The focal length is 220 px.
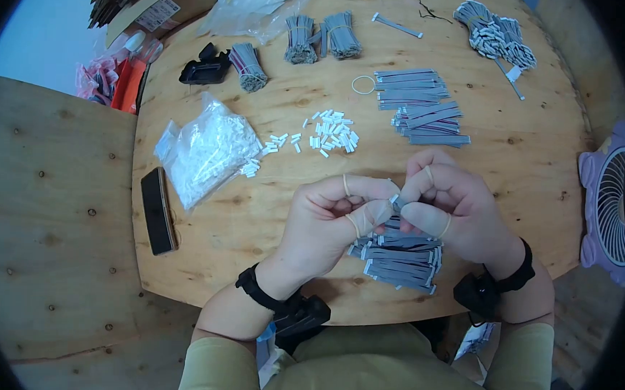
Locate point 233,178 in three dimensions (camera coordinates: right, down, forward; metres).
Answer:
(-0.117, -0.025, 0.313)

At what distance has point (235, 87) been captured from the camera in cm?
32.8

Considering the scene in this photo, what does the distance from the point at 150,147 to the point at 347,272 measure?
0.452 meters

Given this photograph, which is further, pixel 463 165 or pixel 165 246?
pixel 165 246

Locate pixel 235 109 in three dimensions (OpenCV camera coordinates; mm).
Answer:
(-124, -139, 325)

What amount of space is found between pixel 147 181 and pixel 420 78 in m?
0.514

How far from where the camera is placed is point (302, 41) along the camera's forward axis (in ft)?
0.860

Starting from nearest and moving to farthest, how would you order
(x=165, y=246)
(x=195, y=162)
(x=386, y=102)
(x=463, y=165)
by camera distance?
(x=463, y=165) < (x=386, y=102) < (x=195, y=162) < (x=165, y=246)

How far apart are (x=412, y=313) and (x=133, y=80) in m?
0.840

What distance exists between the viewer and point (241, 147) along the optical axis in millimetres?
294

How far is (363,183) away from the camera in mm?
168

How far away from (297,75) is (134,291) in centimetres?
57.7

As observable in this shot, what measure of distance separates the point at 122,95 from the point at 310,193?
69.5cm

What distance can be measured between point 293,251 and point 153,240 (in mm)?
331

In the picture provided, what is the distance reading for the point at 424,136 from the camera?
0.249 meters

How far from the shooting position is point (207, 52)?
338 mm

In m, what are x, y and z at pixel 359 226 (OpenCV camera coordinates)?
(0.035, 0.023, 0.161)

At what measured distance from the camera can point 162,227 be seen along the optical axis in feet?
1.084

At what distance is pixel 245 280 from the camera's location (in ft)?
0.684

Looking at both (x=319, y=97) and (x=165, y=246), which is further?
(x=165, y=246)

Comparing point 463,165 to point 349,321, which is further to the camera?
point 349,321

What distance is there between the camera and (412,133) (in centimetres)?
25.3

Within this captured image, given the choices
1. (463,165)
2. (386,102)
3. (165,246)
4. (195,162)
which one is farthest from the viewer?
(165,246)
